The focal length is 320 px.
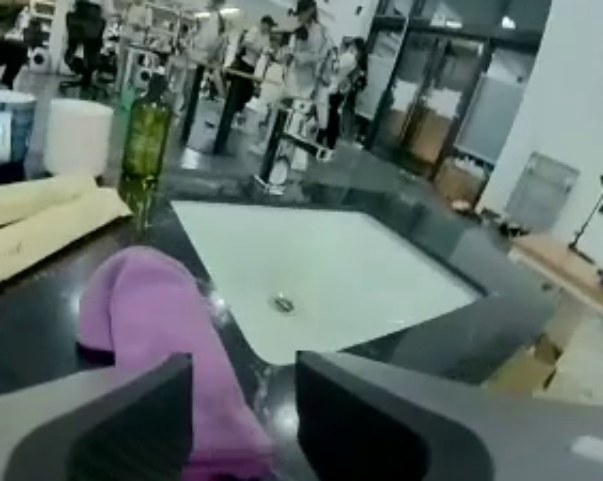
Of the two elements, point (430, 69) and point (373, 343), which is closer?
point (373, 343)

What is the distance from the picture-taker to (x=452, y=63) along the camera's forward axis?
4542 mm

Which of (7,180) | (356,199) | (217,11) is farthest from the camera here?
(217,11)

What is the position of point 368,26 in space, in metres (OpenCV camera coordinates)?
(1.403, -3.987, 5.385)

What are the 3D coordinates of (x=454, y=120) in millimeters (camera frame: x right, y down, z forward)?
(2364, -1748, 4593)

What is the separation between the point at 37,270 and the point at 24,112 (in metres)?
0.214

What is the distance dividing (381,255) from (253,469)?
41.8 cm

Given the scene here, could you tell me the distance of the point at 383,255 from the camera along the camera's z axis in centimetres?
52.1

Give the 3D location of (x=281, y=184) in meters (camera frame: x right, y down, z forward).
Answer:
(-0.037, -0.103, 0.598)

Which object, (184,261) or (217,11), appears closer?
(184,261)

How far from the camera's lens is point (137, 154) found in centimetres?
39.2

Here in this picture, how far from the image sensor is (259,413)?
187 mm

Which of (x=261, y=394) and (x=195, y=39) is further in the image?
(x=195, y=39)

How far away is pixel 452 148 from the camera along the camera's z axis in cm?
467.1

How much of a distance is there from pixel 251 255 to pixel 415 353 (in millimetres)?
204

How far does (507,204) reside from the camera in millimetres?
3942

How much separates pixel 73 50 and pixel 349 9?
5104 mm

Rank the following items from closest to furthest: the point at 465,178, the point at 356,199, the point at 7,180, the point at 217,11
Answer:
the point at 7,180
the point at 356,199
the point at 217,11
the point at 465,178

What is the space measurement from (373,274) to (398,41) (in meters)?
6.115

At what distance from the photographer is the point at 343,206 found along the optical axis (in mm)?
641

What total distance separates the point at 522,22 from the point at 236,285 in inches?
220.60

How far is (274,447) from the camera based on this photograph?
169 millimetres

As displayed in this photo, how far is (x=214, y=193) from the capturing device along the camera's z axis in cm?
47.9
